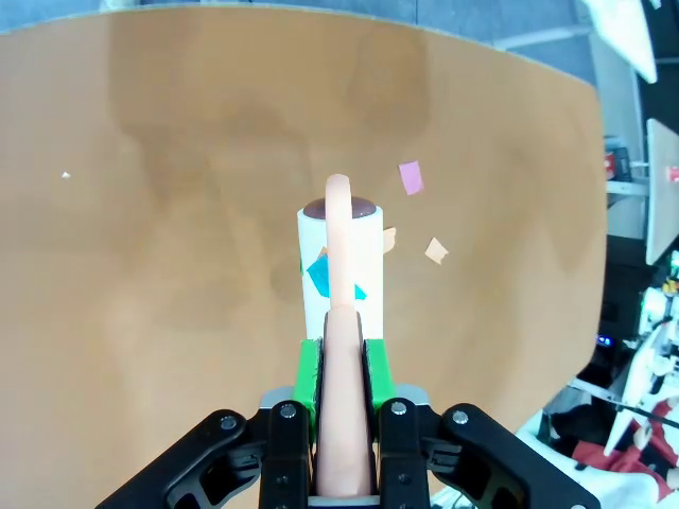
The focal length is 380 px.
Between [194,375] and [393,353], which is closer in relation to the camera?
[194,375]

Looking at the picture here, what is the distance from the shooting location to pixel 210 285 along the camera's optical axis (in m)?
0.268

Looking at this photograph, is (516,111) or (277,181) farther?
(516,111)

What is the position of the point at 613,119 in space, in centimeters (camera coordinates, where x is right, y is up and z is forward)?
(242.6, 124.5, 261.6)

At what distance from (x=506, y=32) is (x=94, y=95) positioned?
1.959 m

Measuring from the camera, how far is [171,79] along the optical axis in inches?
9.03

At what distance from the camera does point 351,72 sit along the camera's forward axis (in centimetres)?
30.4

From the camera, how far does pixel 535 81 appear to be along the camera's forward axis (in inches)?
18.01

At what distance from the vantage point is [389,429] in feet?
0.290

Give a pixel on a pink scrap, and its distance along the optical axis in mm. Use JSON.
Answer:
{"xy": [411, 176], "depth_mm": 355}

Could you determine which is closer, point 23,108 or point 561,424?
point 23,108

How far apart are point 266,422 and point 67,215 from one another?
0.207 meters

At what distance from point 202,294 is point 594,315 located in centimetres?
78.5

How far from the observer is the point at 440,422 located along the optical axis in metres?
0.095

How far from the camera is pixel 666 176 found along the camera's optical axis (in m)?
1.273

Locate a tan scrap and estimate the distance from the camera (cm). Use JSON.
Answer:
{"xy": [435, 251], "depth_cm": 38.6}

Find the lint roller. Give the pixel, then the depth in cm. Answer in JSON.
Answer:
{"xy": [366, 255], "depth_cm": 18.6}

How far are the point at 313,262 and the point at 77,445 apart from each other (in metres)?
0.237

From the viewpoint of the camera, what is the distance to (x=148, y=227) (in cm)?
23.9

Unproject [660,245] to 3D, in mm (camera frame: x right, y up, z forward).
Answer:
(1441, 67, 1291)
